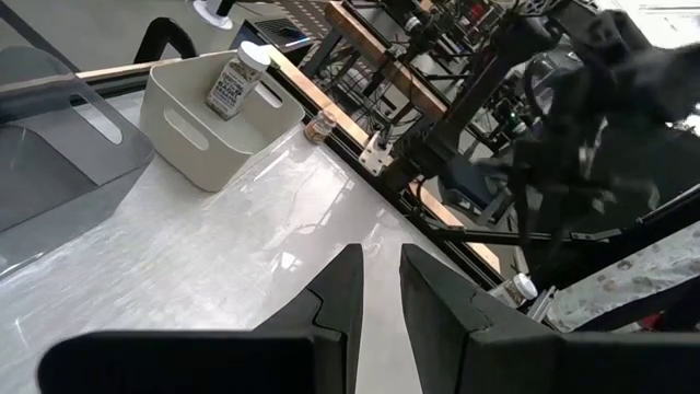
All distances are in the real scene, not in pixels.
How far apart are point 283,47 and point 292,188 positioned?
1390 millimetres

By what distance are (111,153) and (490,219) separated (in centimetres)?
202.8

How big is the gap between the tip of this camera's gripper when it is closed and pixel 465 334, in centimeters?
5.1

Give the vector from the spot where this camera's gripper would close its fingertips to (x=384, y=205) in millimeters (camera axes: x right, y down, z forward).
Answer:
(51, -9, 565)

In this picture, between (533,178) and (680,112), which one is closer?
(680,112)

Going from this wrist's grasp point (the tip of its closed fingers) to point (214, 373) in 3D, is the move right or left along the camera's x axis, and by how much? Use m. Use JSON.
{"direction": "left", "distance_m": 0.024}

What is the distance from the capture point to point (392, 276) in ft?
1.814

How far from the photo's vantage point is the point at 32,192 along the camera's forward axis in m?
0.298

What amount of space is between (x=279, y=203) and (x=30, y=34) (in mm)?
1728

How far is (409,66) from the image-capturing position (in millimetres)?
1634

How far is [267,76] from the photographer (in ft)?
1.672

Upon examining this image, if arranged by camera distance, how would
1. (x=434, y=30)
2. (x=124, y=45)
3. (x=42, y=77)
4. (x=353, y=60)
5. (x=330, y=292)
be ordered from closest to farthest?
(x=330, y=292)
(x=42, y=77)
(x=434, y=30)
(x=124, y=45)
(x=353, y=60)

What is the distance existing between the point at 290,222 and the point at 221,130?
169 mm

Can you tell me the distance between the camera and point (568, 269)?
661 millimetres

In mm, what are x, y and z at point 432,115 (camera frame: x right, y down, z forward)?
(367, -387, 1620)

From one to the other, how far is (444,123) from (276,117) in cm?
29.6

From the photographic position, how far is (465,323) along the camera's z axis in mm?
61

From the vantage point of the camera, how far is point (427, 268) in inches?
3.38

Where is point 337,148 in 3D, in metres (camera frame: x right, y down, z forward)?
(-0.029, -0.099, 0.681)

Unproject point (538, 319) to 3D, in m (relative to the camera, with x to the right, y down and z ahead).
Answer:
(0.352, 0.225, 0.665)

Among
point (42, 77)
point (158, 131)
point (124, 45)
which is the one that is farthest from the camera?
point (124, 45)

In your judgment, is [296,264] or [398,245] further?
[398,245]

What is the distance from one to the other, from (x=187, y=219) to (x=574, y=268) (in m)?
0.662

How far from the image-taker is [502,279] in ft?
2.534

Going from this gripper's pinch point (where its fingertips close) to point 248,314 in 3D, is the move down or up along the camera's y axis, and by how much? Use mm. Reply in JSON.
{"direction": "down", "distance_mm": 97}

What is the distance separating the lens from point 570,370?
37mm

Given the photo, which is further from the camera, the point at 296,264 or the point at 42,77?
the point at 296,264
